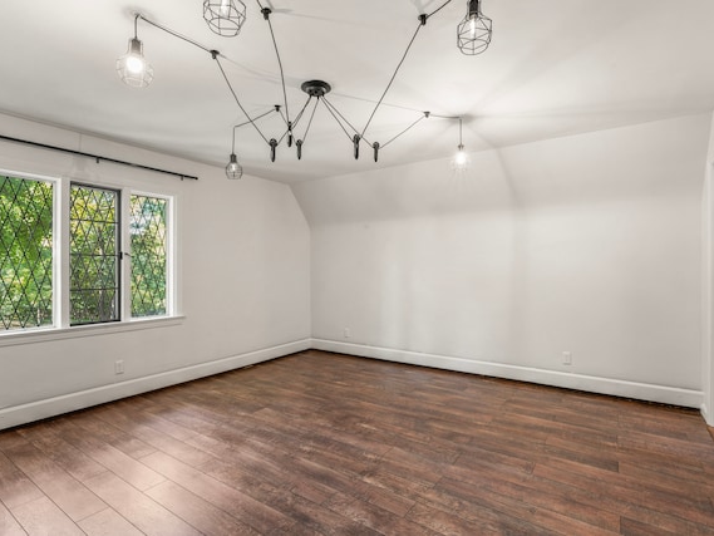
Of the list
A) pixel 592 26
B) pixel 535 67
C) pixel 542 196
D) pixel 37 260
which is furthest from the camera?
pixel 542 196

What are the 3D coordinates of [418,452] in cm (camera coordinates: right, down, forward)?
(43, 130, 267)

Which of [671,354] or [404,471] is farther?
[671,354]

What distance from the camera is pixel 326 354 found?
568cm

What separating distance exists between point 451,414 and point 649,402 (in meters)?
1.95

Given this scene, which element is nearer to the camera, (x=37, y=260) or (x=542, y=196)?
(x=37, y=260)

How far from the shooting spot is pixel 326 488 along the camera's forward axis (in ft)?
7.32

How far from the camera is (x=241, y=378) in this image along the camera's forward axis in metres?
4.45

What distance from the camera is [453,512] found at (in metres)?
2.02

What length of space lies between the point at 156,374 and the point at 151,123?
253 centimetres

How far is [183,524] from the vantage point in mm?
1934

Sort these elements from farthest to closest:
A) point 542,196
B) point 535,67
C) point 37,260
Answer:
point 542,196 → point 37,260 → point 535,67

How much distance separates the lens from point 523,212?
13.9 ft

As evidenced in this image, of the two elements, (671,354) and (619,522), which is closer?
(619,522)

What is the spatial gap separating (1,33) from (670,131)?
4.67 metres

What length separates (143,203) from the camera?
405 centimetres

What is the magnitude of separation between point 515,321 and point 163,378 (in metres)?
3.95

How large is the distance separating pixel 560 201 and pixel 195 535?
416cm

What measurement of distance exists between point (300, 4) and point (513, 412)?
344 centimetres

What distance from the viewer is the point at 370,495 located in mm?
2171

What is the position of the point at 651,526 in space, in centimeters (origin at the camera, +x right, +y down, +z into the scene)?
(148, 130, 191)

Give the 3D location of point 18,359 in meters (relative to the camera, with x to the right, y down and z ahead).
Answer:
(-2.79, 0.75, 3.10)

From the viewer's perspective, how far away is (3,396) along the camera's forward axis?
3026mm
